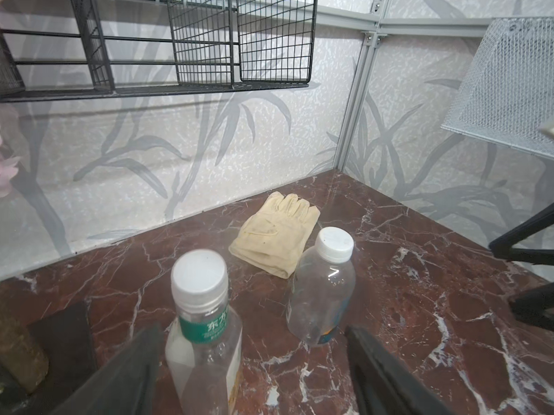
the white cap seen at (198, 277) to the cream glove seen at (274, 234) dist (m) ... 0.355
the white cap seen at (198, 277) width, estimated (m) ... 0.039
farther target (the white cap seen at (198, 277), the cream glove) ... cream glove
